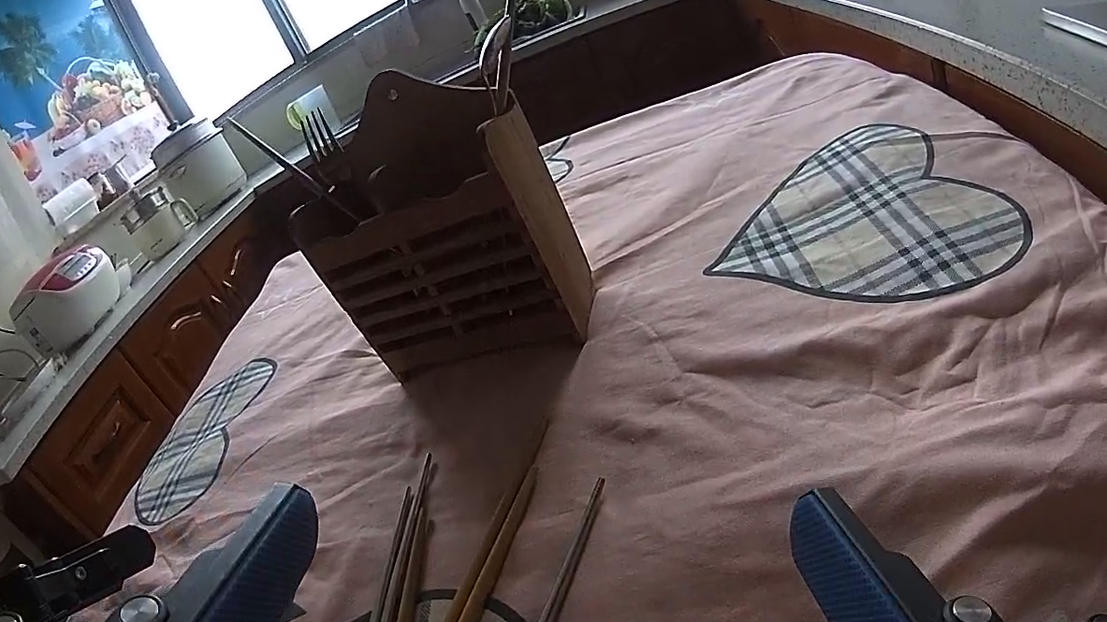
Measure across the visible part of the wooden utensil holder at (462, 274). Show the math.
True size ≈ 15.4 cm
Edges: (352, 319), (567, 213)
Size in pixels = √((567 - 352)² + (319 - 213)²) = 240 px
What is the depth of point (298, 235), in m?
0.327
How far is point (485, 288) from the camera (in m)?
0.325
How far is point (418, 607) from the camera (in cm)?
22.7
